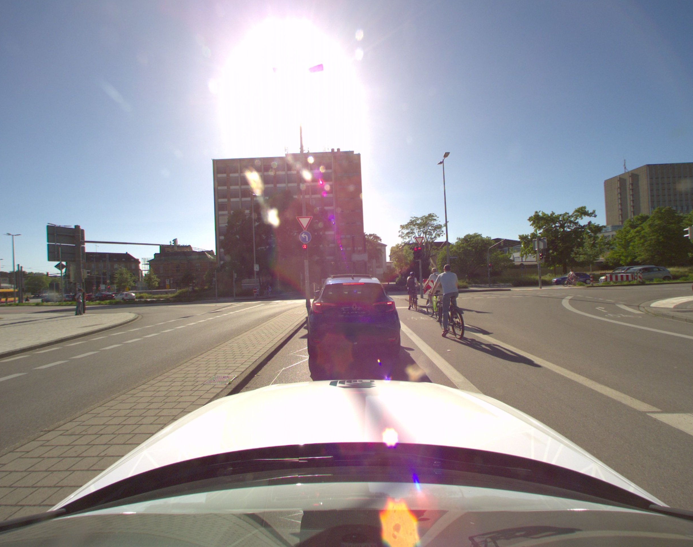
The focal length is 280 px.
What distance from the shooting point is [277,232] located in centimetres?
5245

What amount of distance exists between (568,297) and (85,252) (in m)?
31.2

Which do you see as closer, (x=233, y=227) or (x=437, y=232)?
(x=233, y=227)

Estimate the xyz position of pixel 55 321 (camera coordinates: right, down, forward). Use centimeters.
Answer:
(-1599, 259, 1520)

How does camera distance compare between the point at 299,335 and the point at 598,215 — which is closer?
the point at 299,335

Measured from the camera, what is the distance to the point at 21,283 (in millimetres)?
54002

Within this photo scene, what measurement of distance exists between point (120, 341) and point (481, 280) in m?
46.6

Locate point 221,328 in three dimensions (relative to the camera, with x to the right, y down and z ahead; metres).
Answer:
(-4.10, 1.79, 9.01)

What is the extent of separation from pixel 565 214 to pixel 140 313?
59891 mm

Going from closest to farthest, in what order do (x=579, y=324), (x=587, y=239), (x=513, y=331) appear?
(x=513, y=331) < (x=579, y=324) < (x=587, y=239)

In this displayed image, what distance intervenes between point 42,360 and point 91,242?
1874cm

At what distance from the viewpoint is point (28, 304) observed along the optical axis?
4684 cm

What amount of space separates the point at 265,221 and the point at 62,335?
45.1m

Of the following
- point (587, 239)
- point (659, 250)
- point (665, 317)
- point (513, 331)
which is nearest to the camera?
point (513, 331)

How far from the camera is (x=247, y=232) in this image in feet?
165

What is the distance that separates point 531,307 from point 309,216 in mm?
11064

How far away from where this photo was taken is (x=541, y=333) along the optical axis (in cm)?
698

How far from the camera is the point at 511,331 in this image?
729 centimetres

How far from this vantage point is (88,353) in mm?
6586

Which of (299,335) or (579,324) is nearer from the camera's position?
(299,335)

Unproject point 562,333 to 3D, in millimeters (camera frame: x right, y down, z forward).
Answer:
(5524, 1504, 7000)

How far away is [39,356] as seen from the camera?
6.67 metres

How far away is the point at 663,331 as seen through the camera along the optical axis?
682cm
